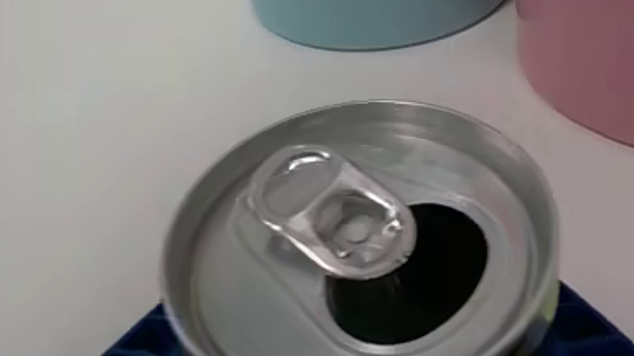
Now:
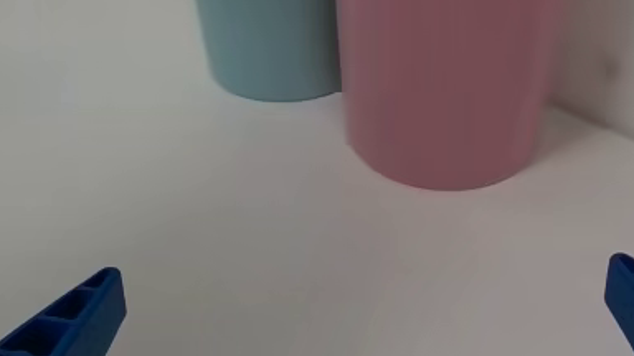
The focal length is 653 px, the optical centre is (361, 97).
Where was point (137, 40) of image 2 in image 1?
out of view
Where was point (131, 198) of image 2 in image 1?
[156, 261]
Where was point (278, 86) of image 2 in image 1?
[387, 21]
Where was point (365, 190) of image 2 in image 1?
[632, 185]
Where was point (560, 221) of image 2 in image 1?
out of view
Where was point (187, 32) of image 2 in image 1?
out of view
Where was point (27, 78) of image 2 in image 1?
out of view
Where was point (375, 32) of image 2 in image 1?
out of view
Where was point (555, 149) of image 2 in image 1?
out of view
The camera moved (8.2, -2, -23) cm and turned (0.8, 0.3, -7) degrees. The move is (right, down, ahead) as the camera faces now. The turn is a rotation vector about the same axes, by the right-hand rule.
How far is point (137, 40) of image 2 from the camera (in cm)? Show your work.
Same point in image 1: out of view, so can't triangulate
Depth ~ 62.7 cm
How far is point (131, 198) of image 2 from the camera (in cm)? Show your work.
Same point in image 1: (156, 261)
Lens distortion: small
Corrected for the turn = (156, 261) rotated by (-0.8, -0.3, 7) degrees = (132, 244)
Parallax in y = 244 - 198 = 46 px
Pixels from centre = 244 - 97 = 147 px
Depth = (focal length * move down - pixels from centre * move ahead) / parallax = (653 * (-2) - 147 * (-23)) / 46 = (-1306 - (-3381)) / 46 = 2075 / 46 = 45.1 cm
